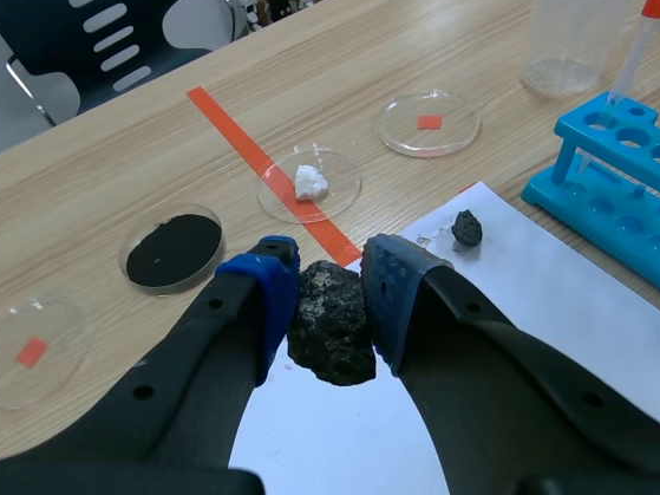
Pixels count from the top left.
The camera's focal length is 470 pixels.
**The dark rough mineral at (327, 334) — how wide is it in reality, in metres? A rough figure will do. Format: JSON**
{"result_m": 0.02}

